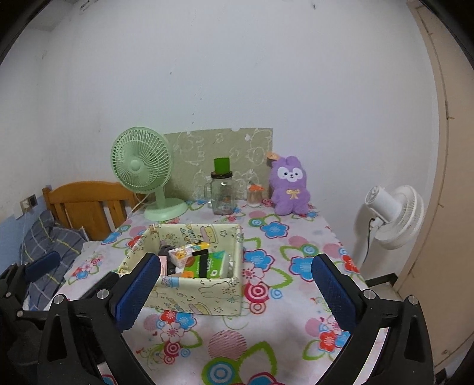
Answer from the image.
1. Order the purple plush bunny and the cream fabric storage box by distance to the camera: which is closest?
The cream fabric storage box.
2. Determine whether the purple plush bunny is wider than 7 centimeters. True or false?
True.
